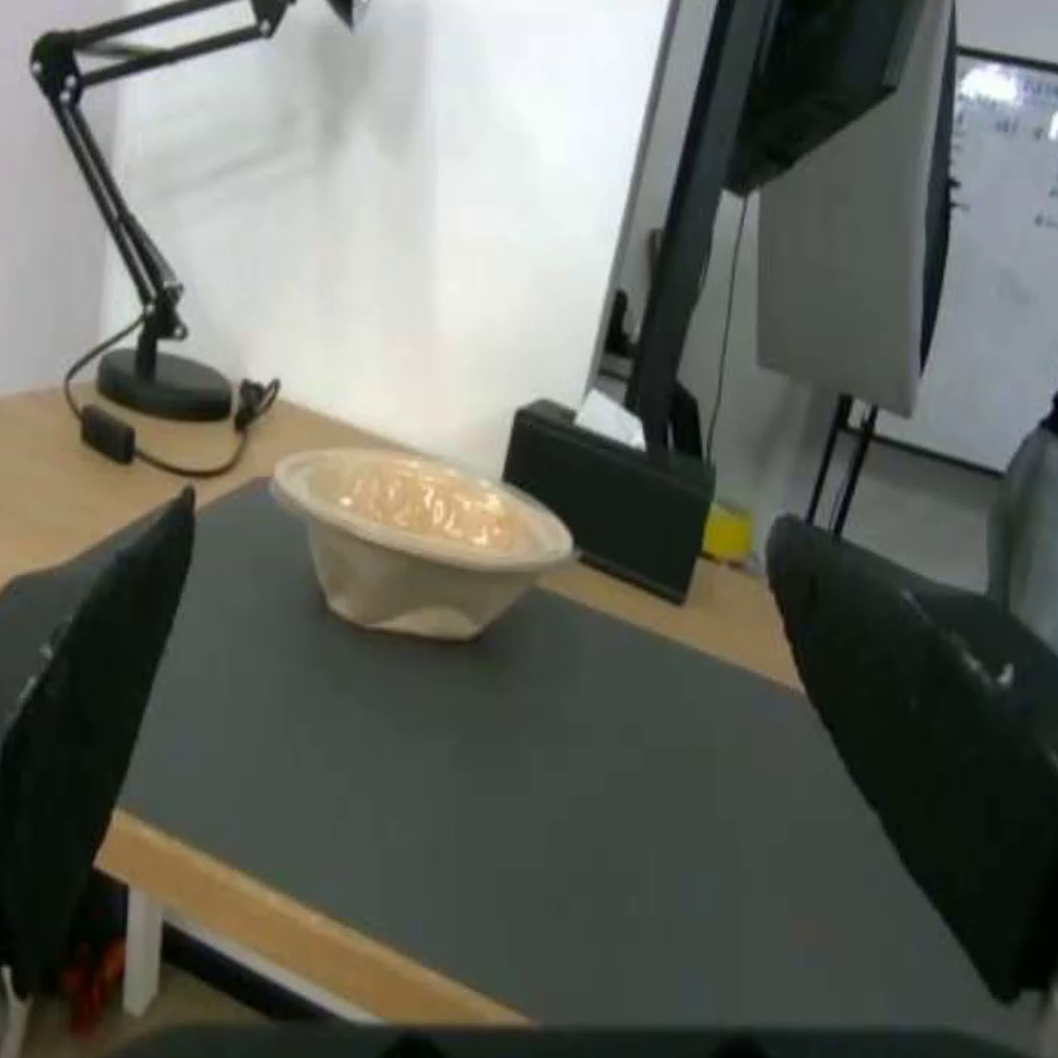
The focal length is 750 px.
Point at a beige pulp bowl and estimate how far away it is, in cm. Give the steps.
Position in the image: (423, 548)
Edge pixels: (309, 528), (554, 566)
Span in the image = √((554 - 309)² + (566 - 528)²) = 248 px
True span ≈ 16.1 cm
Distance from the camera = focal length × true span / span in the image = 750 × 16.1 / 248 = 48.7 cm
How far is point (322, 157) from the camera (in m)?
0.939
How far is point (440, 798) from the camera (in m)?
0.397
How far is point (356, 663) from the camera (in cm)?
48.3
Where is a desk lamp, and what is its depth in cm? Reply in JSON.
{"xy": [169, 387], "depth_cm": 79.4}
